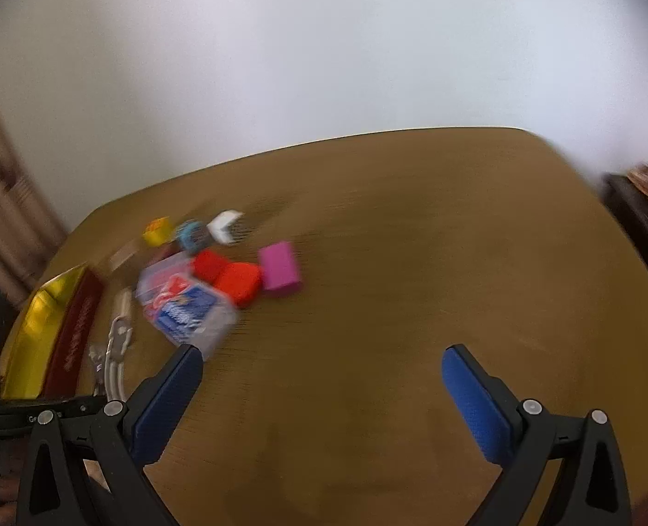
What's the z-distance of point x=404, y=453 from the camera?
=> about 13.9 centimeters
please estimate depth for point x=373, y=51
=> about 36.8 centimeters
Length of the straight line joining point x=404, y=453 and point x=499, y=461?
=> about 10.0 centimeters
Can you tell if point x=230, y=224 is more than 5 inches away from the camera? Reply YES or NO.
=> YES
